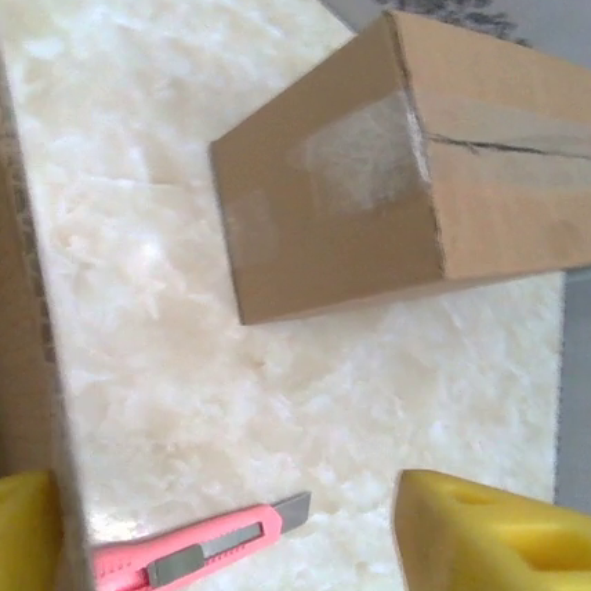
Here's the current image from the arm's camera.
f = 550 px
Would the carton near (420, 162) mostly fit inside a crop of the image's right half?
yes
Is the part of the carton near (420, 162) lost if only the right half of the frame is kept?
no
